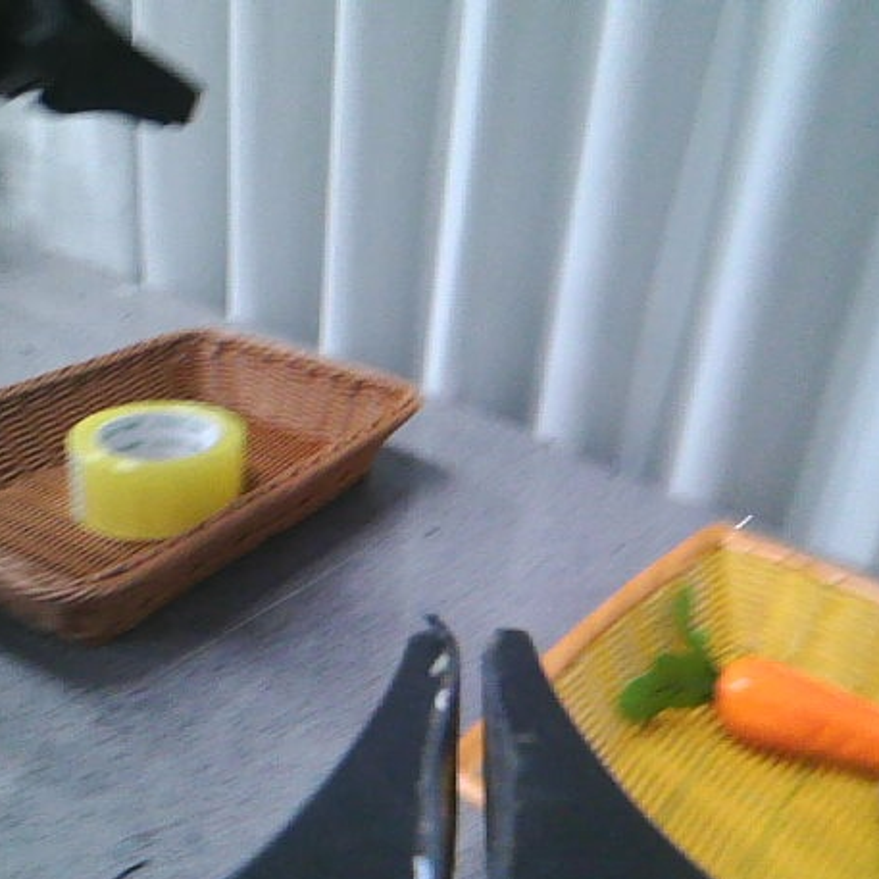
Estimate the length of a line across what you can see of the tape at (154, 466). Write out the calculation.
Physical size: about 10.7 cm
Edge pixels: (68, 470), (241, 470)
Size in pixels = 241 - 68 = 173 px
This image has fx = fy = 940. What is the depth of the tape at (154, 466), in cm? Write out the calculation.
Distance from the camera = focal length * physical size / size in pixels = 940 * 10.7 / 173 = 58.1 cm
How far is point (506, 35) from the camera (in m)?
0.75
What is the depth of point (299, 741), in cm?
47.7
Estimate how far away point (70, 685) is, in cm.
49.8
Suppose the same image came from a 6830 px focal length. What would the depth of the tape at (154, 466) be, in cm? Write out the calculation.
Distance from the camera = focal length * physical size / size in pixels = 6830 * 10.7 / 173 = 422.4 cm
